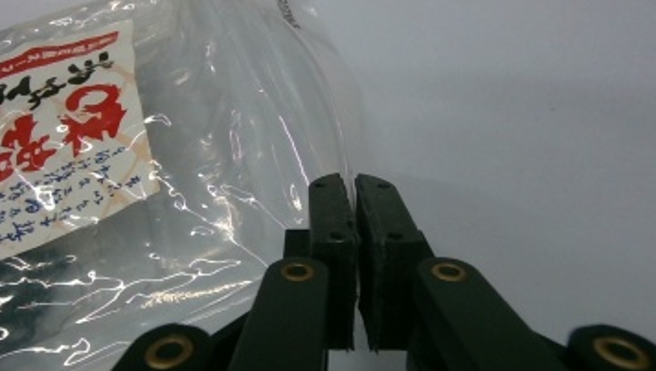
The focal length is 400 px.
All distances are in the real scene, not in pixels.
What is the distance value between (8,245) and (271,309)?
103 millimetres

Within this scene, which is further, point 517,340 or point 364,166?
point 364,166

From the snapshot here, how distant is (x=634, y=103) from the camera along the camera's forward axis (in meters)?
0.129

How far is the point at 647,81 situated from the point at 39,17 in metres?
0.286

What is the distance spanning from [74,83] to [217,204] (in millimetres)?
80

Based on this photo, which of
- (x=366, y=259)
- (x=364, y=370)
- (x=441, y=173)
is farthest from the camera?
(x=441, y=173)

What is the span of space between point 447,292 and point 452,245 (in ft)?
0.181

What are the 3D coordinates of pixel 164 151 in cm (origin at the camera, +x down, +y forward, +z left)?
(-1.3, 14.7, 6.1)

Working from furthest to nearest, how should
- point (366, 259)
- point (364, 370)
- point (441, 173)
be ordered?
point (441, 173) > point (364, 370) > point (366, 259)

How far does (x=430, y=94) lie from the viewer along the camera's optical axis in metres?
0.144

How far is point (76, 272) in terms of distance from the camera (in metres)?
0.113

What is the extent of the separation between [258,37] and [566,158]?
127 millimetres

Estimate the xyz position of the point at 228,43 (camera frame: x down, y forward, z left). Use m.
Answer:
(-0.063, 0.173, 0.044)

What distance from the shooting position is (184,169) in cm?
13.9

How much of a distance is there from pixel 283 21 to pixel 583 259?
144 millimetres

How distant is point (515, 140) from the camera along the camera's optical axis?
12.9 centimetres

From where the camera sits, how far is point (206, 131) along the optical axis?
0.500 feet

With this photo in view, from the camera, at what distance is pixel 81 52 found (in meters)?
0.162

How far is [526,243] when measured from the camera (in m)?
0.114

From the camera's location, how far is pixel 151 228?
0.121m

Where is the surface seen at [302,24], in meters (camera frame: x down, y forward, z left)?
(-0.071, 0.174, 0.011)

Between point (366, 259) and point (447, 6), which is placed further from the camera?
point (447, 6)

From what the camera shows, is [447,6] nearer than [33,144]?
No
